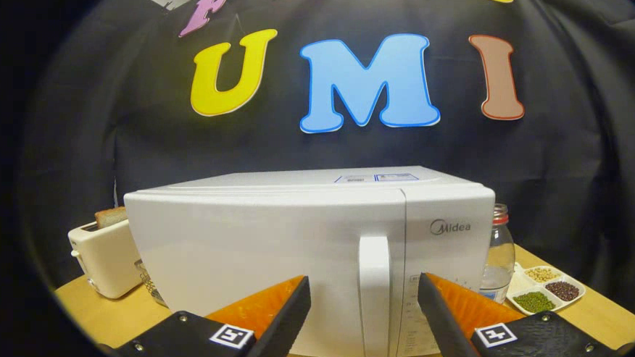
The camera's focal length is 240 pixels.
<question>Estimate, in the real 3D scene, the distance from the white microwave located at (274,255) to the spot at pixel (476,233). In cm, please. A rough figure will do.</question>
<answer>Somewhere around 15 cm.</answer>
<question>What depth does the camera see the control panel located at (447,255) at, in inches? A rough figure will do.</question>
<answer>6 in from the camera.</answer>
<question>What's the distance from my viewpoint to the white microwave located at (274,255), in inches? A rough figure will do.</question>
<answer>I'd estimate 7 in.</answer>
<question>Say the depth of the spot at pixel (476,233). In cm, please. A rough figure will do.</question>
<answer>Approximately 13 cm.</answer>
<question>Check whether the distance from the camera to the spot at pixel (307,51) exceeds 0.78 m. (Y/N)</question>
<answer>N</answer>
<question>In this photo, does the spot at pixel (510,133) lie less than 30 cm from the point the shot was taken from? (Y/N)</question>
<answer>N</answer>
